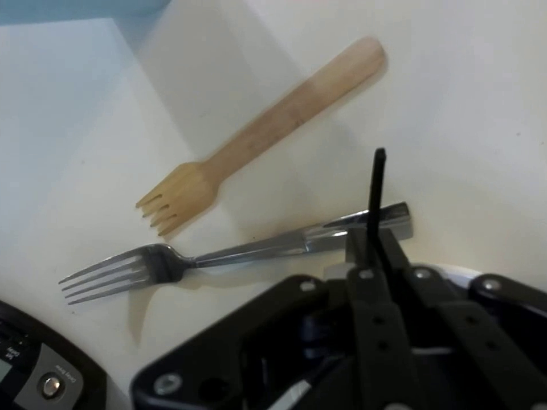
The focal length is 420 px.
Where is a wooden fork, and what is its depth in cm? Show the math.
Position in the image: (182, 195)
Edges: (151, 218), (380, 43)
Size in pixels = √((380 - 151)² + (218 - 43)²) = 288 px
True size ≈ 15.2 cm
Depth = focal length × true size / size in pixels = 420 × 15.2 / 288 = 22.2 cm
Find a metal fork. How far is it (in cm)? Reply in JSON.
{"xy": [149, 265], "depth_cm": 24.2}
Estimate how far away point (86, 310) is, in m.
0.27
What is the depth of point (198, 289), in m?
0.25
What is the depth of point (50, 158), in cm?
24.3
